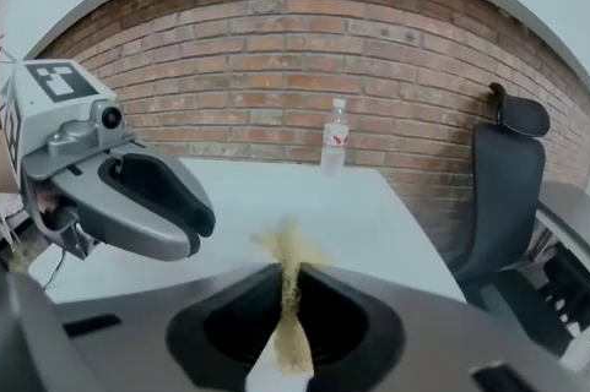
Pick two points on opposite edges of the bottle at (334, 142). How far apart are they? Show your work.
True size ≈ 22.7 cm
Endpoints: (331, 174), (339, 98)
Apparent size = sqrt((339 - 331)^2 + (174 - 98)^2) = 76 px
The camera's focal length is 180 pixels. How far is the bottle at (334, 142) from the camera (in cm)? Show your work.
Depth = focal length * true size / apparent size = 180 * 22.7 / 76 = 53.8 cm
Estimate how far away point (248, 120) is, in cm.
60.3
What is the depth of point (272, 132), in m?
0.614
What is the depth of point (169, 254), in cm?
8.5
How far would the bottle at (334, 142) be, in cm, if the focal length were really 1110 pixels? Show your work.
Depth = focal length * true size / apparent size = 1110 * 22.7 / 76 = 331.5 cm
